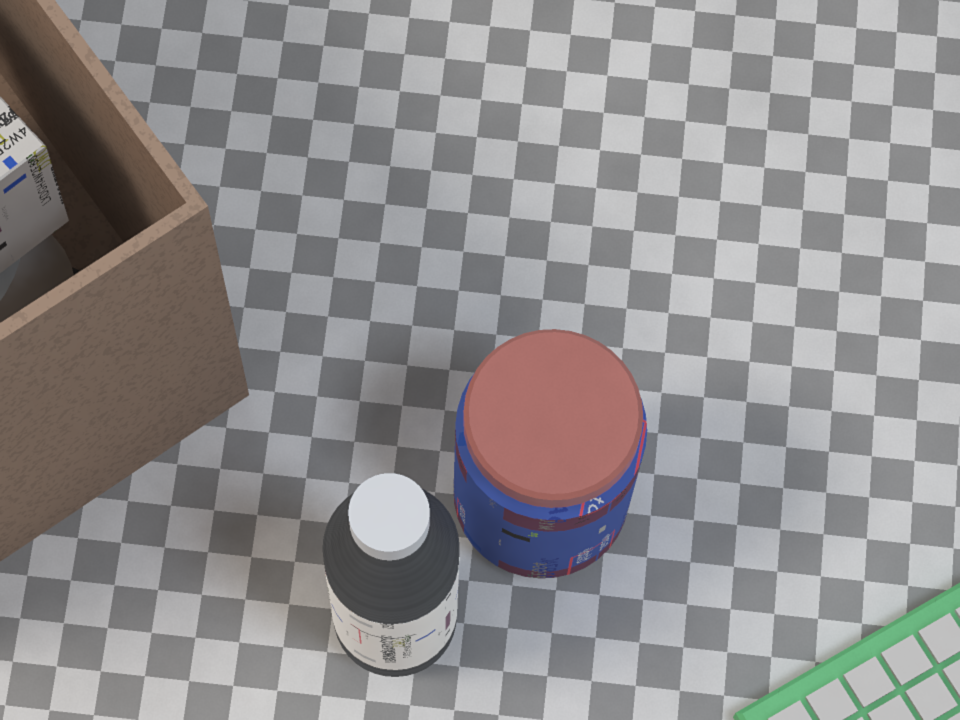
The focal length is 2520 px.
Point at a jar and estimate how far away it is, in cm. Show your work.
Location: (547, 453)
Endpoints: (455, 442), (640, 465)
Size in pixels = sqrt((640 - 455)^2 + (465 - 442)^2) = 186 px
Actual size ≈ 7.5 cm
Depth = focal length * actual size / size in pixels = 2520 * 7.5 / 186 = 101.6 cm
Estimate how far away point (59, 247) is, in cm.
106.4
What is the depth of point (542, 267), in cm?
114.4
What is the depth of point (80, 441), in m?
1.033
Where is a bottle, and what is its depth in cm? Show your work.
Location: (392, 575)
Endpoints: (327, 584), (458, 565)
Size in pixels = sqrt((458 - 327)^2 + (584 - 565)^2) = 132 px
Actual size ≈ 5.1 cm
Depth = focal length * actual size / size in pixels = 2520 * 5.1 / 132 = 97.4 cm
